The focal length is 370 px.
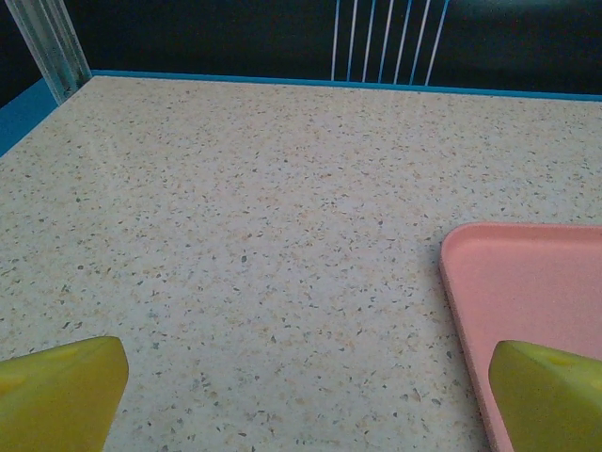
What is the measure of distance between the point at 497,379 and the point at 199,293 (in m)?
0.158

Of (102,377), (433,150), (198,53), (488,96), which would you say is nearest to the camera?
(102,377)

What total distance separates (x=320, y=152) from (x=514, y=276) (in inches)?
6.74

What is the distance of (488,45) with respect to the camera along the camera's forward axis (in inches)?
15.55

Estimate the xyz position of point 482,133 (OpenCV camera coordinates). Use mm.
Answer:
(166, -85, 334)

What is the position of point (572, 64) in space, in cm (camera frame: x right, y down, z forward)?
(30.0, -17.8, 40.1)

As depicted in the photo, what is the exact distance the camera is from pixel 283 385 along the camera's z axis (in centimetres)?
17.2

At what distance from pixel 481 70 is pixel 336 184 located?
0.267 meters

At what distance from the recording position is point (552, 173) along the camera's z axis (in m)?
0.292

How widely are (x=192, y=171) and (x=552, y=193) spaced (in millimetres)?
276

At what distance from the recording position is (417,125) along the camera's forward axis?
34.2 cm

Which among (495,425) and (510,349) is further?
(495,425)

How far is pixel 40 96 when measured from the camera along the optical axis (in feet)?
1.310

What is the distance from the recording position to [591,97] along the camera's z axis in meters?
0.415

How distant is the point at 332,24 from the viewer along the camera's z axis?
1.292 feet

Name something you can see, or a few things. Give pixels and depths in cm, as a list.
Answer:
- tray (527, 283): 21.1 cm

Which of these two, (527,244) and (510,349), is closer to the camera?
(510,349)

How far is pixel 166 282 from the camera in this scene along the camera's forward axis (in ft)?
0.695
